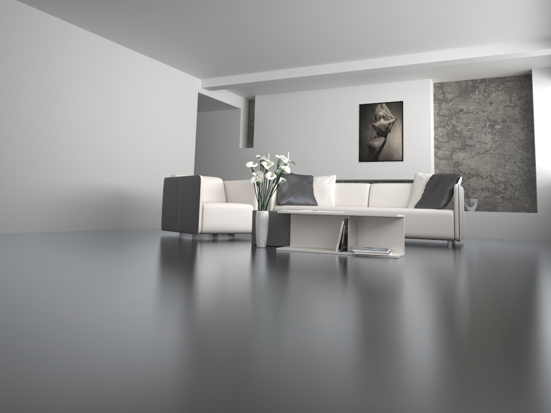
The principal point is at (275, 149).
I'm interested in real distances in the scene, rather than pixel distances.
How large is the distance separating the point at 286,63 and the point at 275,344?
6.18 metres

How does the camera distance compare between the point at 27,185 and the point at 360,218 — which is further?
the point at 27,185

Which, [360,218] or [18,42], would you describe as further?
[18,42]

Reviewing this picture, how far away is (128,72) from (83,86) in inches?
32.6

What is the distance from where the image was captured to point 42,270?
2299 millimetres

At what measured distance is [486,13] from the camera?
5122 mm

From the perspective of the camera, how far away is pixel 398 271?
2.65 metres

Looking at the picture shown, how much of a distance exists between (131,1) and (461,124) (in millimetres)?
5336

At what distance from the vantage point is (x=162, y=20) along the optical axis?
5593 millimetres

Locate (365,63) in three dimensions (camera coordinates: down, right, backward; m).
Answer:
(-1.24, 1.29, -6.80)

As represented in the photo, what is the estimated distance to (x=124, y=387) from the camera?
0.85 meters

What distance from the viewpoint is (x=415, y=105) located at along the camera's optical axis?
25.3ft

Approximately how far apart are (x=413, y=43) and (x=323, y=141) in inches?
108

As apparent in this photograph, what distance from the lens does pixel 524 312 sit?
1631mm

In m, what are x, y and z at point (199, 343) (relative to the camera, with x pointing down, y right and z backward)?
(0.47, -0.18, -1.14)

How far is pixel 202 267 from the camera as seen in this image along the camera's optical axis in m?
2.58

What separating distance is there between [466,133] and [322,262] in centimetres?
543

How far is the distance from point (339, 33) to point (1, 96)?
3856 mm

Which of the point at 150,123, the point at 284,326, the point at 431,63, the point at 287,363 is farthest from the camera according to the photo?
the point at 150,123

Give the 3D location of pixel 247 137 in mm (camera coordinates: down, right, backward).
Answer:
(-234, -562, -9433)

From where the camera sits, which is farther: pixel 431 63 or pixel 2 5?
pixel 431 63

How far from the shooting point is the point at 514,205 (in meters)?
7.14

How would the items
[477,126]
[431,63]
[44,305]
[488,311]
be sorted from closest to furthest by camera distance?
[44,305], [488,311], [431,63], [477,126]
